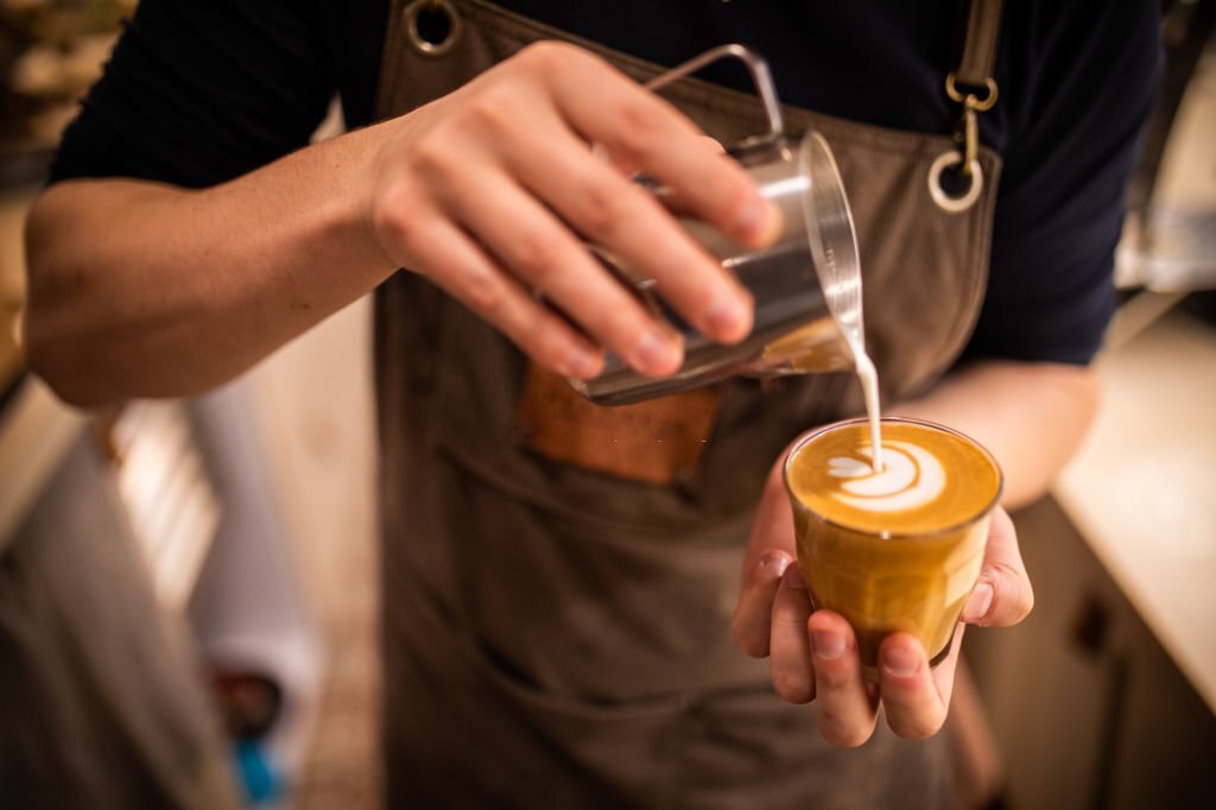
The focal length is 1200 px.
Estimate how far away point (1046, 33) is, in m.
0.507
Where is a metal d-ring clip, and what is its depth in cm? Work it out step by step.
Pixel: (964, 149)
Edge pixels: (951, 213), (985, 80)
Span in pixels = √((985 - 951)² + (213 - 80)²) = 137 px
True span ≈ 5.9 cm
Distance from the camera = focal length × true span / span in pixels = 1200 × 5.9 / 137 = 51.7 cm
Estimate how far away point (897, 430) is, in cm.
46.9
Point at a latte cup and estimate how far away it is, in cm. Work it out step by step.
Pixel: (892, 526)
Edge pixels: (881, 422), (930, 663)
Span in pixels = √((930 - 881)² + (663 - 422)²) = 246 px
True span ≈ 8.8 cm
Distance from the camera = focal length × true span / span in pixels = 1200 × 8.8 / 246 = 42.9 cm
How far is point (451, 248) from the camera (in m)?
0.365
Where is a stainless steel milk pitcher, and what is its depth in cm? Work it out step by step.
Pixel: (772, 273)
Edge pixels: (721, 378), (811, 133)
Span in pixels = √((811 - 721)² + (378 - 133)²) = 261 px
True span ≈ 8.6 cm
Distance from the camera = focal length × true span / span in pixels = 1200 × 8.6 / 261 = 39.5 cm
